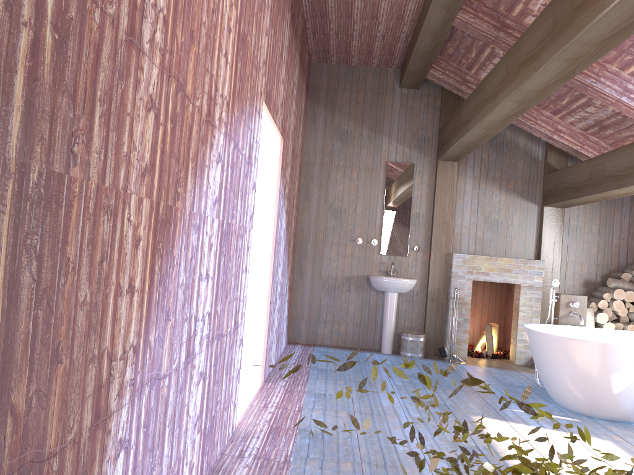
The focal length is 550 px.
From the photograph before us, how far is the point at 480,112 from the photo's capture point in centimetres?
499

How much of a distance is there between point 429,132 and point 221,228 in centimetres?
495

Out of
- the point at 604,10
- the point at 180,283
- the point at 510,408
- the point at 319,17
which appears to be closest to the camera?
the point at 180,283

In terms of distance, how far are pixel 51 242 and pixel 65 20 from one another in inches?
17.6

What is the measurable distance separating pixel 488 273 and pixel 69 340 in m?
6.16

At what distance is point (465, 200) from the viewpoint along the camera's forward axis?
276 inches

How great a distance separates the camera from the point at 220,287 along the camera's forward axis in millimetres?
2764

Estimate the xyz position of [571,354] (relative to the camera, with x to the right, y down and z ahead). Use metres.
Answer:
(2.04, 0.94, 4.40)

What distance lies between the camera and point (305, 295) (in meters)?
7.04

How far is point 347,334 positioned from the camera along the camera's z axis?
7010 mm

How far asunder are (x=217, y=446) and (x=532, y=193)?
546 centimetres

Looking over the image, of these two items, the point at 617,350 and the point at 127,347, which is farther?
the point at 617,350

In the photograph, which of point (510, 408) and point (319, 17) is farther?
point (319, 17)

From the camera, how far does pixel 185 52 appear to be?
1.90m

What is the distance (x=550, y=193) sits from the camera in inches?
264

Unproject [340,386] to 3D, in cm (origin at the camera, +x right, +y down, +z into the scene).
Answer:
(21, 133, 487)

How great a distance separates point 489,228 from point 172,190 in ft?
19.0

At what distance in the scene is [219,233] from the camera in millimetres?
2641

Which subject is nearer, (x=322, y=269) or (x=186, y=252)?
(x=186, y=252)

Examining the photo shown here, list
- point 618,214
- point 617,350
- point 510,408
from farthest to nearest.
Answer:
point 618,214 → point 510,408 → point 617,350

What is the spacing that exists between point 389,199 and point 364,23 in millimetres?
2196

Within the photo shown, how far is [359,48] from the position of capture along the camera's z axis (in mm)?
6520

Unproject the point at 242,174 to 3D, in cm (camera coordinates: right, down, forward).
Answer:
(-42, -35, 310)
